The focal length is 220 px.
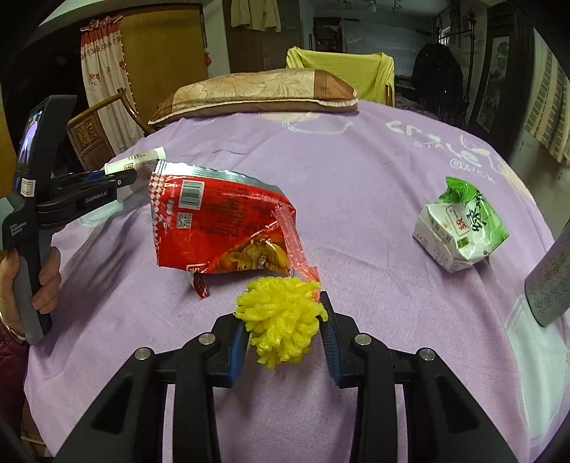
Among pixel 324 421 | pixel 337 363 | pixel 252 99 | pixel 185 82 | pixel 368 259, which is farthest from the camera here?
pixel 185 82

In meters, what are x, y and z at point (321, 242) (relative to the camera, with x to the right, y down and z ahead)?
(0.029, -0.001, 0.181)

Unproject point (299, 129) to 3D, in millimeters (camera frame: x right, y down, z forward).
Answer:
(24, -212, 370)

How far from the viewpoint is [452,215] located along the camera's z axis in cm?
14.2

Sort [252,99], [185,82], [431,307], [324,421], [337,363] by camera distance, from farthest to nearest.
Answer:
[185,82]
[252,99]
[431,307]
[324,421]
[337,363]

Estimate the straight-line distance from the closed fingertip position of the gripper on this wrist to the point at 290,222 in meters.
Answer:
0.054

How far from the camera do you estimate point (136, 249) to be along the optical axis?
0.616 ft

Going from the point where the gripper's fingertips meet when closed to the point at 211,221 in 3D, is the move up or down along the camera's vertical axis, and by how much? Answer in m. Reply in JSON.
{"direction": "up", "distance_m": 0.051}

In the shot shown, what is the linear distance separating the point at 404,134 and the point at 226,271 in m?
0.419

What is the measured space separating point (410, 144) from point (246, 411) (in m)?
0.430

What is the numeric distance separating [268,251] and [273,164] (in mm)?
174

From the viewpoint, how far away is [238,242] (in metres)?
0.148

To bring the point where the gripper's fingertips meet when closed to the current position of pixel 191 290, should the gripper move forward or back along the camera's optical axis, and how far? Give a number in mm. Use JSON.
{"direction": "forward", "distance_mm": 27}

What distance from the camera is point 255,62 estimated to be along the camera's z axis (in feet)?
5.468

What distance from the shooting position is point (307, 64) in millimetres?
871

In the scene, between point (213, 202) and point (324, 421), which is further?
point (213, 202)

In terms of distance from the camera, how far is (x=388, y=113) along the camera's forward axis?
452mm

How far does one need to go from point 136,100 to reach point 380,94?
187.2cm

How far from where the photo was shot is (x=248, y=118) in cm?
44.1

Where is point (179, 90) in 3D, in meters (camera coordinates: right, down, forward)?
(-0.319, -0.456, 0.478)

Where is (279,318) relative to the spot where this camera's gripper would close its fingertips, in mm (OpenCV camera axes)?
(-4, -5, -39)

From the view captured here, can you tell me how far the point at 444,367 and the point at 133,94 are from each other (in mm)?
2197

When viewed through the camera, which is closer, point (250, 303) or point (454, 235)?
point (250, 303)

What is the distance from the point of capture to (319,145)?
31.4 cm

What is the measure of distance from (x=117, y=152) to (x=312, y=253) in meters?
1.966

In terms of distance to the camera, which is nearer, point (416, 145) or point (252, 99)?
point (416, 145)

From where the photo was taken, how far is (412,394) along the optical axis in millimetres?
54
